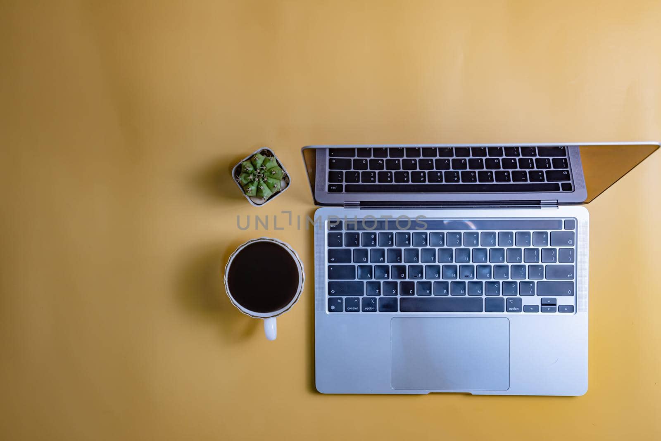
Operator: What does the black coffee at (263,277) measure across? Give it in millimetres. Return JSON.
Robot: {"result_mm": 76}
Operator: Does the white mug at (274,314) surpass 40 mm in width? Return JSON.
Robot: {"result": true}
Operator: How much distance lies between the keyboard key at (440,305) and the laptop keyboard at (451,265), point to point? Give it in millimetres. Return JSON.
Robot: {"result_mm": 45}
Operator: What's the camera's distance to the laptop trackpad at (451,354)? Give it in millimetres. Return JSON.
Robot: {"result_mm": 519}
